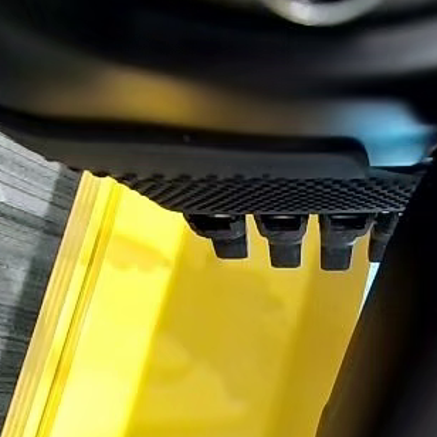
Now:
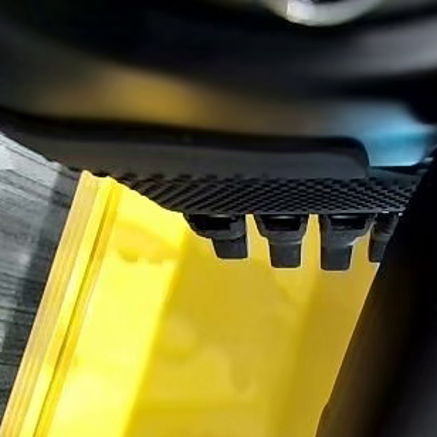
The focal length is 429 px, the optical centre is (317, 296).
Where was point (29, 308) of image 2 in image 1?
[20, 336]
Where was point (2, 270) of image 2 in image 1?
out of view
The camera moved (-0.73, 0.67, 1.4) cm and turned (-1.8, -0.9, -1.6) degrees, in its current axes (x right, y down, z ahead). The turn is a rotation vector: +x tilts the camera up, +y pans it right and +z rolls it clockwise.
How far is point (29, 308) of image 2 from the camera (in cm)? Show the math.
Same point in image 1: (20, 336)
Lens distortion: small
Corrected for the turn = (20, 336) rotated by (1.8, 0.9, 1.6) degrees = (30, 314)
Shift in y = 314 − 308 = 6 px, too small to triangulate
Depth by eye ≈ 46.9 cm
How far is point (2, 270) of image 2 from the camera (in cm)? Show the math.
Same point in image 1: out of view, so can't triangulate
Depth by eye ≈ 44.7 cm
